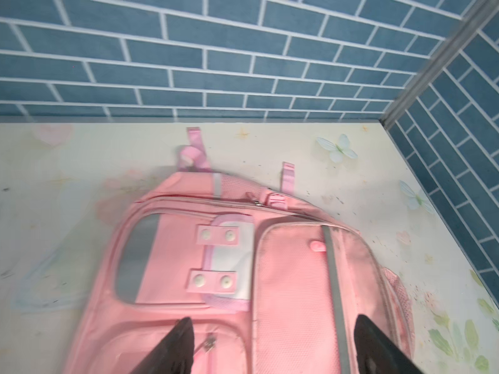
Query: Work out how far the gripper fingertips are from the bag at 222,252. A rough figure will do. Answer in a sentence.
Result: The bag is located 21 cm from the end effector's fingertips.
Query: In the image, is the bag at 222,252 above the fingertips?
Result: Yes.
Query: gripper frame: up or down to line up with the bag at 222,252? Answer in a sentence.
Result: In the end effector's frame, pointing straight at the bag at 222,252 requires the gripper to move down.
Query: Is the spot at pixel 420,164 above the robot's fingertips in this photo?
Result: Yes.
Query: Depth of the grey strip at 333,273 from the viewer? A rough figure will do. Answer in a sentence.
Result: Along the camera's viewing axis, the grey strip at 333,273 is 29 cm out.
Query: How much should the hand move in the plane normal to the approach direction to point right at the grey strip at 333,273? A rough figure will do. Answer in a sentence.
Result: To line the gripper up with the grey strip at 333,273 in its own frame, it should move 9 cm right and 13 cm down.
